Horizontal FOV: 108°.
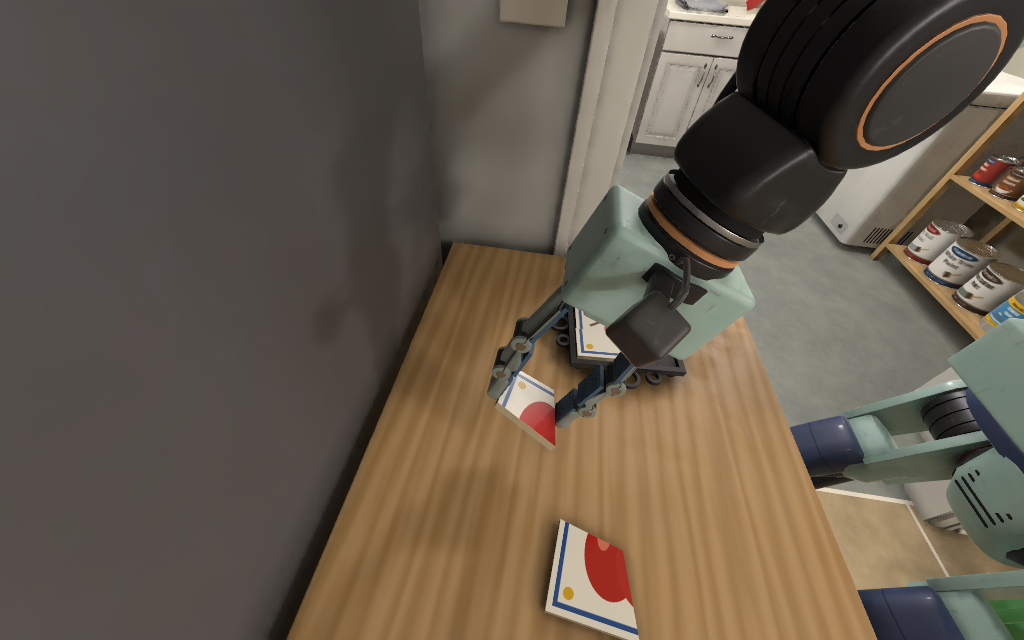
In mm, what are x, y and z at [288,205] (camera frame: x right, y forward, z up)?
(-142, 237, 73)

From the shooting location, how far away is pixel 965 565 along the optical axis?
1.103 meters

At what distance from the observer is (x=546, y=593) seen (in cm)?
29.9

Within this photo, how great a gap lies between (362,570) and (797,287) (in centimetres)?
235.6

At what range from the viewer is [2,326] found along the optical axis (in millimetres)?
116

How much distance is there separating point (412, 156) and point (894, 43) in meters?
0.409

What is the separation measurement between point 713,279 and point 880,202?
2686 millimetres

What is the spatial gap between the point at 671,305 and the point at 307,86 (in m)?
0.259

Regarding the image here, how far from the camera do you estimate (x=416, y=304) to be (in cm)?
52.9

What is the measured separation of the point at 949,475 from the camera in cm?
58.3

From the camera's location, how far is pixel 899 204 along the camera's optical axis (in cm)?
200.9

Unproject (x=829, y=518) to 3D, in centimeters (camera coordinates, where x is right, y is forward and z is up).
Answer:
(99.7, 117.1, -62.3)

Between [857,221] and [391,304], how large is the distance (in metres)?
2.757

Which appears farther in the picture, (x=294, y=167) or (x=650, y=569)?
(x=650, y=569)

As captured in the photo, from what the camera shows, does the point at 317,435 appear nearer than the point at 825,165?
No

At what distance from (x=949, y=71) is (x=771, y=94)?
0.052 metres

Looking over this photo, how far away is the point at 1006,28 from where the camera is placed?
0.121 meters

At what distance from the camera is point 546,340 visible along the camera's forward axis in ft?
1.586

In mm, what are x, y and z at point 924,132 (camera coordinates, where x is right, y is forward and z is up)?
(165, 150, 75)

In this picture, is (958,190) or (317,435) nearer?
(317,435)

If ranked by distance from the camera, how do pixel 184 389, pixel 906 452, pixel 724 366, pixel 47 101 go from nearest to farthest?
pixel 47 101 < pixel 184 389 < pixel 724 366 < pixel 906 452

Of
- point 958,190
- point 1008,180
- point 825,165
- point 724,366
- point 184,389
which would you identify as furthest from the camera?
point 958,190

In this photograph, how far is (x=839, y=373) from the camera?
62.19 inches
